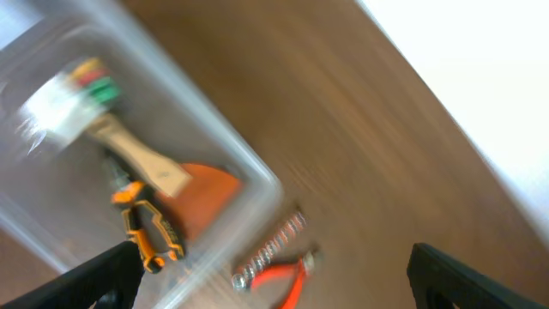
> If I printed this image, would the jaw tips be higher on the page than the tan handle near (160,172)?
No.
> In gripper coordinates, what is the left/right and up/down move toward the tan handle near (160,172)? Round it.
Left 5 in, down 4 in.
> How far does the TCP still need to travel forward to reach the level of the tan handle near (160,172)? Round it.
9 in.
